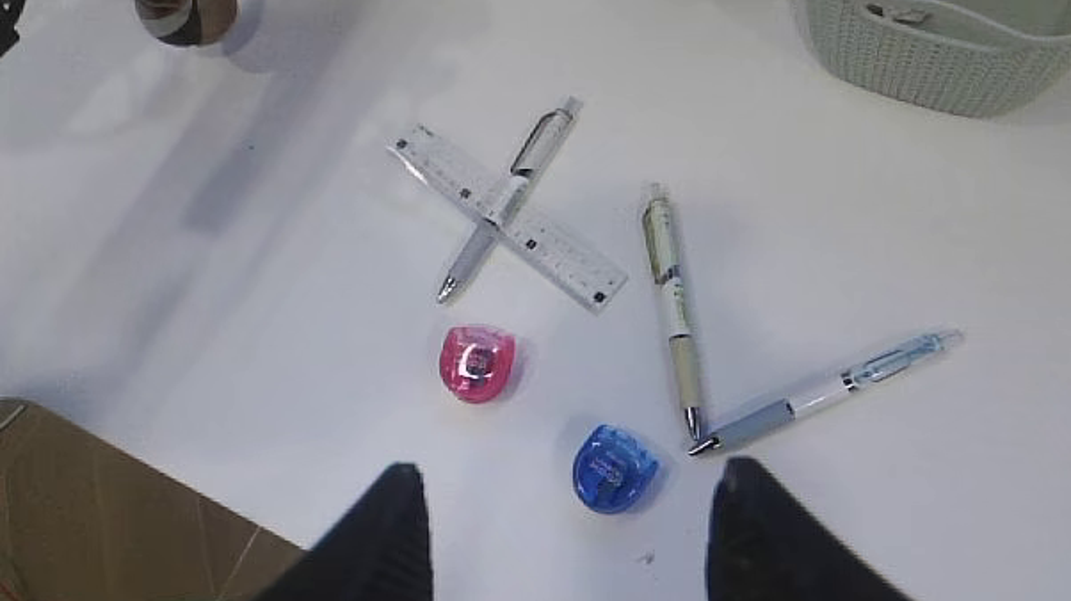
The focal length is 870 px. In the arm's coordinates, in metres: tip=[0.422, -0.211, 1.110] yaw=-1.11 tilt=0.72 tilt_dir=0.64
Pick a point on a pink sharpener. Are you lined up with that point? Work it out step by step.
Pink sharpener: at (475, 361)
Where the gripper would land if it went straight down: (655, 531)
Offset right in the image: about -0.090 m
Offset up in the image: about 0.088 m
Image right, in the arm's axes = (cos(yaw), sin(yaw)) = (cos(-1.11), sin(-1.11)) = (0.445, -0.896)
Image up, in the arm's axes = (-sin(yaw), cos(yaw)) = (0.896, 0.445)
Move = offset right * image right + offset up * image up = -0.090 * (0.445, -0.896) + 0.088 * (0.896, 0.445) = (0.039, 0.120) m
Target = tip + move = (0.422, -0.211) + (0.039, 0.120) = (0.461, -0.091) m
Length of the move = sqrt(0.039^2 + 0.120^2) = 0.126 m
Lined up (within 0.02 m)? 0.126 >= 0.02, so no
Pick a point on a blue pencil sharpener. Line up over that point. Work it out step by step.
Blue pencil sharpener: at (614, 468)
Where the gripper would land if it went straight down: (655, 531)
Offset right in the image: about -0.018 m
Offset up in the image: about 0.030 m
Image right, in the arm's axes = (cos(yaw), sin(yaw)) = (cos(-1.11), sin(-1.11)) = (0.445, -0.896)
Image up, in the arm's axes = (-sin(yaw), cos(yaw)) = (0.896, 0.445)
Move = offset right * image right + offset up * image up = -0.018 * (0.445, -0.896) + 0.030 * (0.896, 0.445) = (0.019, 0.029) m
Target = tip + move = (0.422, -0.211) + (0.019, 0.029) = (0.441, -0.182) m
Length of the move = sqrt(0.019^2 + 0.029^2) = 0.035 m
Lined up before moving (within 0.02 m)? 0.035 >= 0.02, so no
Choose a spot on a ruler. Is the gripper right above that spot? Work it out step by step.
Ruler: at (436, 162)
Where the gripper would land if it went straight down: (655, 531)
Offset right in the image: about -0.120 m
Offset up in the image: about 0.213 m
Image right, in the arm's axes = (cos(yaw), sin(yaw)) = (cos(-1.11), sin(-1.11)) = (0.445, -0.896)
Image up, in the arm's axes = (-sin(yaw), cos(yaw)) = (0.896, 0.445)
Move = offset right * image right + offset up * image up = -0.120 * (0.445, -0.896) + 0.213 * (0.896, 0.445) = (0.137, 0.202) m
Target = tip + move = (0.422, -0.211) + (0.137, 0.202) = (0.559, -0.009) m
Length of the move = sqrt(0.137^2 + 0.202^2) = 0.244 m
Lined up (within 0.02 m)? 0.244 >= 0.02, so no
